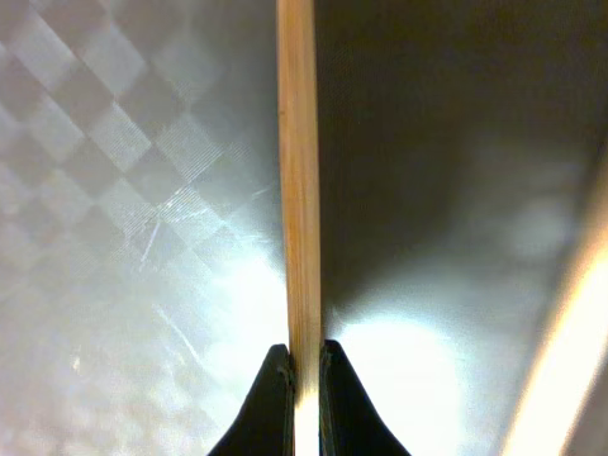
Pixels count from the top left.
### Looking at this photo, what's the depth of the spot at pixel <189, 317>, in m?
It's roughly 0.124 m from the lens.

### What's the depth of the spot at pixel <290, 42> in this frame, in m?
Estimated at 0.090 m.

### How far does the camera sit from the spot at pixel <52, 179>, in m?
Somewhere near 0.115 m.

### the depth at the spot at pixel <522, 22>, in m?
It's 0.081 m away.

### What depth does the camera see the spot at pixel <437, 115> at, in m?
0.090 m.

